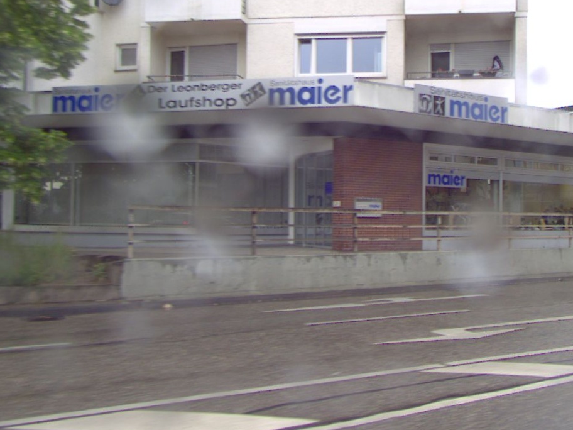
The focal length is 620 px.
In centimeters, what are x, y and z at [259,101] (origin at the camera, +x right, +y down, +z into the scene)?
(-60, -242, 1368)

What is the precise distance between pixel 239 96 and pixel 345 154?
2.94m

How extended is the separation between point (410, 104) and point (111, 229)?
325 inches

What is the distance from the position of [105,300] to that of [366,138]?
7582 mm

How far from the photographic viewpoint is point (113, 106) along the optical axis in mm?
14646

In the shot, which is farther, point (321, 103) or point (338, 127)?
point (338, 127)

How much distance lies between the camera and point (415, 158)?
52.1 ft

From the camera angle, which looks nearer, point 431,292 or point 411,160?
point 431,292

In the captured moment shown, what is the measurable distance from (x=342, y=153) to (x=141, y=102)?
4839mm

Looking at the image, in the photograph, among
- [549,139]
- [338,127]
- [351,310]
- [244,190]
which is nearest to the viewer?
[351,310]

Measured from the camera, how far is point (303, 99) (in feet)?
44.0

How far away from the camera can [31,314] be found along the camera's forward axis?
31.9ft

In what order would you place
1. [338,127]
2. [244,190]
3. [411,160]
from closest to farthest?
[338,127] → [411,160] → [244,190]

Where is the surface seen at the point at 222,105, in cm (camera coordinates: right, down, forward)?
(-142, -235, 1387)

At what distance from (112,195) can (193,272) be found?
21.4ft

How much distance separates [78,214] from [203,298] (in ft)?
24.7

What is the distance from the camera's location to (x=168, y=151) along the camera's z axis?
15896 millimetres

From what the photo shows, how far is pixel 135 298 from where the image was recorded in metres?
10.6

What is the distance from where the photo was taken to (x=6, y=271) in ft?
33.4

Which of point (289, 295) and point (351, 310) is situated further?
point (351, 310)

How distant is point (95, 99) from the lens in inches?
580

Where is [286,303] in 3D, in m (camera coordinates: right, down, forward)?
(0.00, 1.65, 12.05)

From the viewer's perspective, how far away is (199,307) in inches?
438
